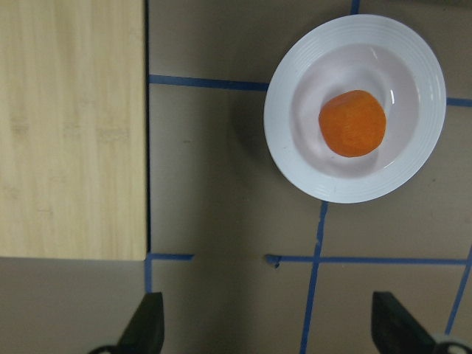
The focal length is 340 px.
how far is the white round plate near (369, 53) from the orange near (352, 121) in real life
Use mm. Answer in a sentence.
The real-world distance between the orange near (352, 121) and the white round plate near (369, 53) is approximately 96 mm.
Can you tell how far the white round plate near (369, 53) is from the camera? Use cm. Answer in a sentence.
Relative to the camera, the white round plate near (369, 53) sits at a depth of 43 cm.
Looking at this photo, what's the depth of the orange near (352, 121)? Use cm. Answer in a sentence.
Along the camera's viewing axis, the orange near (352, 121) is 41 cm out.
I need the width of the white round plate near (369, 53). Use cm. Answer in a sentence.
The physical width of the white round plate near (369, 53) comes out to 23 cm.
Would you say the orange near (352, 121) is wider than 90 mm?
no
